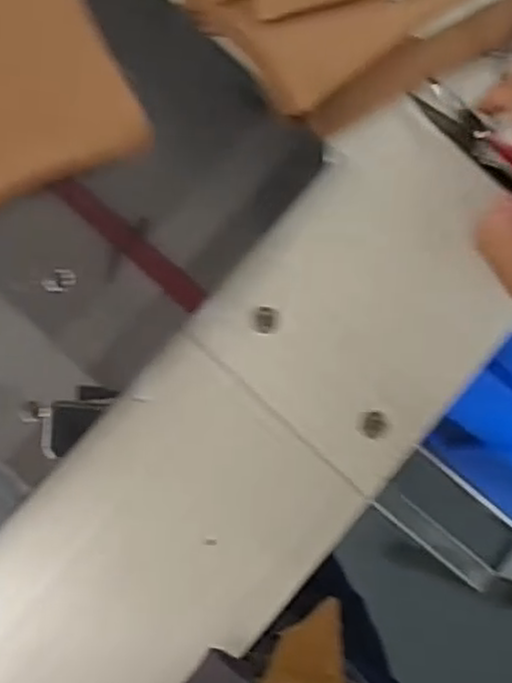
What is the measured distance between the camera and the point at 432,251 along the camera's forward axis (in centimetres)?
35.0

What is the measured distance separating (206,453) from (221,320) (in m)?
0.06

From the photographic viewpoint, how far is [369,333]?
0.34 m

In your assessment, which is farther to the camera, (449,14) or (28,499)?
(449,14)

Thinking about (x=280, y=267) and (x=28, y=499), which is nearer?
(x=28, y=499)

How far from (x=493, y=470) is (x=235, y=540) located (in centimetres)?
33.6

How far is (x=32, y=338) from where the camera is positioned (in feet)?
0.98

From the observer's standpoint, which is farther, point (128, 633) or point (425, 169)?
point (425, 169)

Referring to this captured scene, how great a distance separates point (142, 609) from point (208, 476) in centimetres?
6.3

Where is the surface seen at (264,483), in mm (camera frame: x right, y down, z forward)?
(3, 63, 327)

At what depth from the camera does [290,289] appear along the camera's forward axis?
0.34m

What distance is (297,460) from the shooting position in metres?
0.33

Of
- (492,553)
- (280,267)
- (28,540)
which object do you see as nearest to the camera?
(28,540)

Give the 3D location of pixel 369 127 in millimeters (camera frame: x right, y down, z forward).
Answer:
(51, -98, 361)

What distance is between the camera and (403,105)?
367 mm

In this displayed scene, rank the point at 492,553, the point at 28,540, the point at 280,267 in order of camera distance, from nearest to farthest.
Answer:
the point at 28,540
the point at 280,267
the point at 492,553

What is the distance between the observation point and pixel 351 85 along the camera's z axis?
13.30 inches

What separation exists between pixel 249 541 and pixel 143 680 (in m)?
0.07

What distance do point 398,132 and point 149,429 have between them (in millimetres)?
180

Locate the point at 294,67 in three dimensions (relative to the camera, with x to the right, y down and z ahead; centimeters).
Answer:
(1.5, -11.5, 32.5)

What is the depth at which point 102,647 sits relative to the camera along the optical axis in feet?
0.99

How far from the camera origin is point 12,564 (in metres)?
0.29

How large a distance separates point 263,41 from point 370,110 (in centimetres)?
6.2
